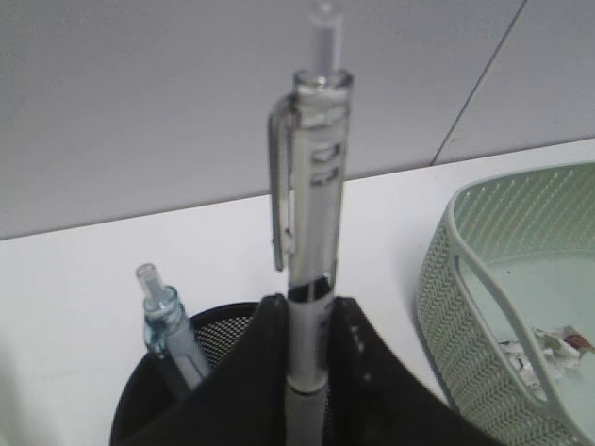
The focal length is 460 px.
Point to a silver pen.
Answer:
[314, 186]

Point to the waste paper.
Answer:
[548,351]

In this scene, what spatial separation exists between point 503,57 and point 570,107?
0.412 feet

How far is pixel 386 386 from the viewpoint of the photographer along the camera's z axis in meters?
0.08

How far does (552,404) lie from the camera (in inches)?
6.98

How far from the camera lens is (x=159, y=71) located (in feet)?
0.75

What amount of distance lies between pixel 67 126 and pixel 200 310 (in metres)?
0.12

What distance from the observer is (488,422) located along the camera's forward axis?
0.743ft

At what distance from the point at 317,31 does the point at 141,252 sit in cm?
16.6

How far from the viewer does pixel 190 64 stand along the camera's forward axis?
0.23 meters

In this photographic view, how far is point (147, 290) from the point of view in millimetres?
133

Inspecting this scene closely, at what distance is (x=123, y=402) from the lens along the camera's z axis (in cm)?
14.1

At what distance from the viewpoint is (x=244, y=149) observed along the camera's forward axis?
0.30 metres

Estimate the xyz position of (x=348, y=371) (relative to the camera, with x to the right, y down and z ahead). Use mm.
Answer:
(10, 28, 88)

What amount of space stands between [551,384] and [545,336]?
11.3 cm

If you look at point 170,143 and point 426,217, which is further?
point 426,217

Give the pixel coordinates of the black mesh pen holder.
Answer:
(139, 405)

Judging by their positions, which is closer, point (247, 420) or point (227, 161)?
point (247, 420)

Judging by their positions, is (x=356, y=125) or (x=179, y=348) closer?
(x=179, y=348)

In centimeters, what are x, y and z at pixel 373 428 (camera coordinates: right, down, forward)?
(1.1, 2.9, 6.7)
